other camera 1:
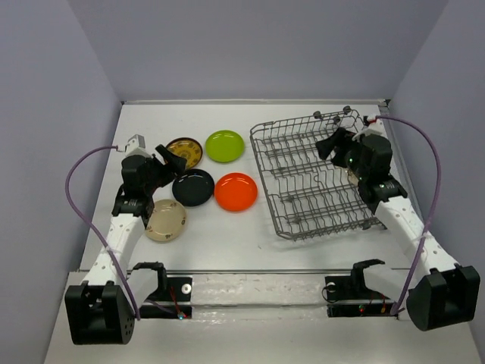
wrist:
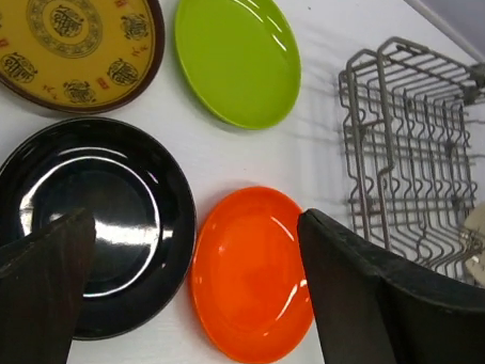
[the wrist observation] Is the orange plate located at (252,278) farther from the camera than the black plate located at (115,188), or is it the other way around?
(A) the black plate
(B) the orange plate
(B) the orange plate
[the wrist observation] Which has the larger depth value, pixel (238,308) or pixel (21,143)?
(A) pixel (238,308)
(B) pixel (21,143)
(A) pixel (238,308)
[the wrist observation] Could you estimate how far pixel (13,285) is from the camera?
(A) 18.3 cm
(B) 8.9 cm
(B) 8.9 cm
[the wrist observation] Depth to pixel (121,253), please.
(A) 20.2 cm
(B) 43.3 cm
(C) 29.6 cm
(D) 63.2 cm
(C) 29.6 cm
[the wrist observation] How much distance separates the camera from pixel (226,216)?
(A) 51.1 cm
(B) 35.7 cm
(B) 35.7 cm
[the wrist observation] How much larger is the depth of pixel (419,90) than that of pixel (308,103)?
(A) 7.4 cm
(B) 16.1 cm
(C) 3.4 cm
(B) 16.1 cm
